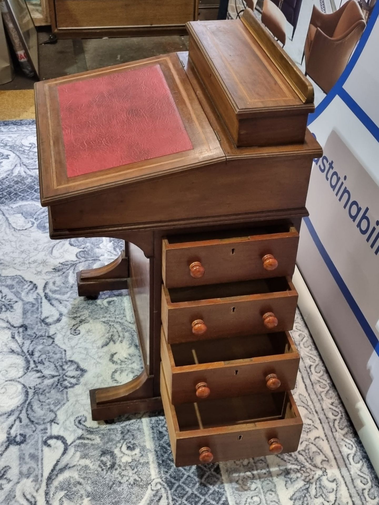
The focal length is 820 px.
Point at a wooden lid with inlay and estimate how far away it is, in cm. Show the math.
Pixel: (251, 82)
Endpoints: (205, 21), (298, 142)
Span in pixels = √((298 - 205)² + (142 - 21)²) = 153 px
Physical span ≈ 34.2 cm
Depth = focal length × physical span / span in pixels = 820 × 34.2 / 153 = 183.3 cm
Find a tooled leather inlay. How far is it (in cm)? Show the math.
Pixel: (119, 120)
Endpoints: (62, 130), (177, 110)
Span in pixels = √((177 - 62)² + (130 - 110)²) = 117 px
Physical span ≈ 26.9 cm
Depth = focal length × physical span / span in pixels = 820 × 26.9 / 117 = 188.5 cm
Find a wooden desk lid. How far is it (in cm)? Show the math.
Pixel: (119, 127)
Endpoints: (38, 147), (200, 108)
Span in pixels = √((200 - 38)² + (147 - 108)²) = 167 px
Physical span ≈ 37.9 cm
Depth = focal length × physical span / span in pixels = 820 × 37.9 / 167 = 186.1 cm
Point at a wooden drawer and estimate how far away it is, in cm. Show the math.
Pixel: (231, 427)
Endpoints: (169, 430), (302, 424)
Span in pixels = √((302 - 169)² + (430 - 424)²) = 133 px
Physical span ≈ 32.1 cm
Depth = focal length × physical span / span in pixels = 820 × 32.1 / 133 = 197.9 cm
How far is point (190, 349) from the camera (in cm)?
207.9
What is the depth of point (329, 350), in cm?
240.4
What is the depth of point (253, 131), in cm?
175.6
